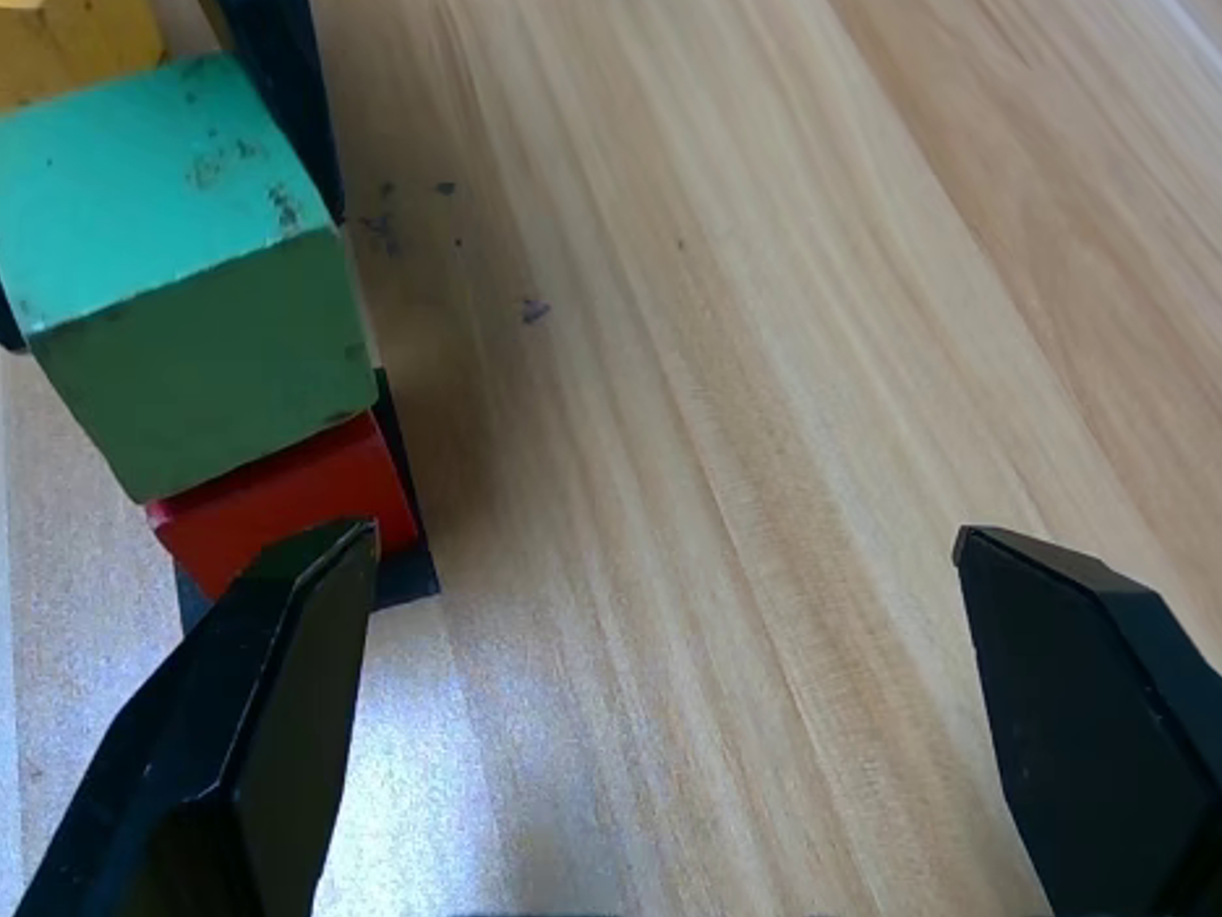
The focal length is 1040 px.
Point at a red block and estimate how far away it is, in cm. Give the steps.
Location: (283, 500)
Edge pixels: (179, 566), (401, 474)
Size in the image = sqrt((401 - 179)^2 + (566 - 474)^2) = 240 px
Actual size: about 4.0 cm
Distance from the camera = focal length * actual size / size in the image = 1040 * 4.0 / 240 = 17.3 cm
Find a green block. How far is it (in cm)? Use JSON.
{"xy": [155, 246], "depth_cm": 13.0}
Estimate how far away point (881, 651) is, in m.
0.194
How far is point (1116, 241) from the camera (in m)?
0.240
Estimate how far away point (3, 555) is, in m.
0.207
